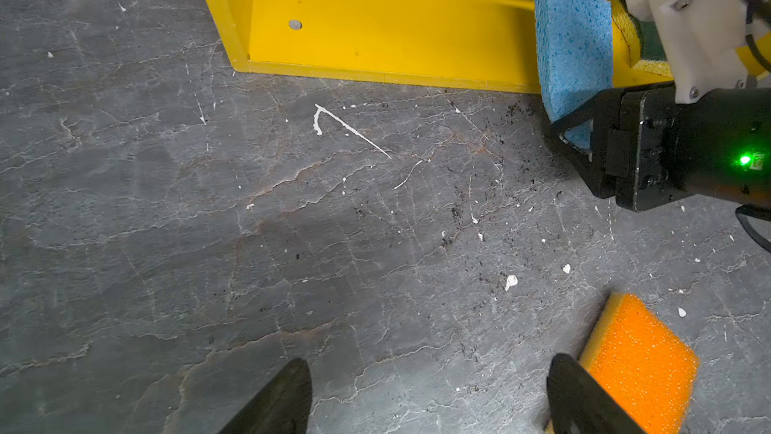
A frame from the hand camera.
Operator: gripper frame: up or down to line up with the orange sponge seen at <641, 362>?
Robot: In the gripper's frame, the vertical direction toward the orange sponge seen at <641, 362> is down.
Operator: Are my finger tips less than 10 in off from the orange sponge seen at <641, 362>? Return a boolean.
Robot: true
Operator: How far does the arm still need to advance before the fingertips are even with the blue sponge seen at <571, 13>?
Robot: Roughly 9.2 in ahead of the tips.
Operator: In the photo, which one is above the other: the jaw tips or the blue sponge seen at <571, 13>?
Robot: The blue sponge seen at <571, 13> appears above the jaw tips in the photo.
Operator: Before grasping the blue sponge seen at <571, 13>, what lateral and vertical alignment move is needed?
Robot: Needs 4.6 in to the right and 3.7 in up to point at the blue sponge seen at <571, 13>.
